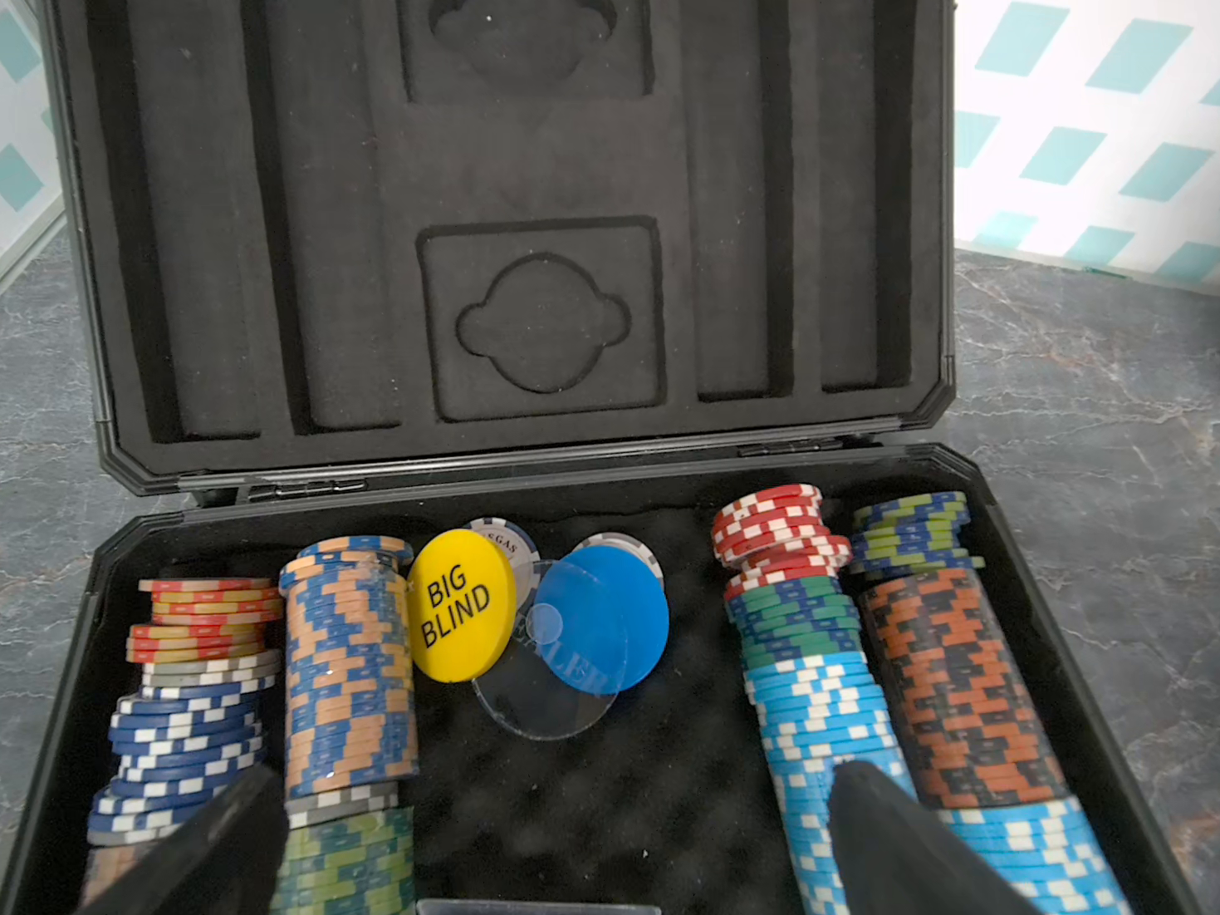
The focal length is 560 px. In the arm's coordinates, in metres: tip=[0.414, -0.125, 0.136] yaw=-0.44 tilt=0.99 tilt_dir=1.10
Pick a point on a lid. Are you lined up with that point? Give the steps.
Lid: pixel (449, 233)
Going straight down, the gripper lands at: (542, 812)
Error right in the image ≈ -0.037 m
Error up in the image ≈ 0.176 m
Image right, in the arm's axes = (cos(yaw), sin(yaw)) = (cos(-0.44), sin(-0.44)) = (0.905, -0.426)
Image up, in the arm's axes = (-sin(yaw), cos(yaw)) = (0.426, 0.905)
Move = error right × image right + error up × image up = -0.037 × (0.905, -0.426) + 0.176 × (0.426, 0.905) = (0.041, 0.175) m
Goal = tip + move = (0.414, -0.125) + (0.041, 0.175) = (0.455, 0.050) m
Distance to move = √(0.041² + 0.175²) = 0.180 m
Lined up (within 0.02 m)? 0.180 ≥ 0.02, so no
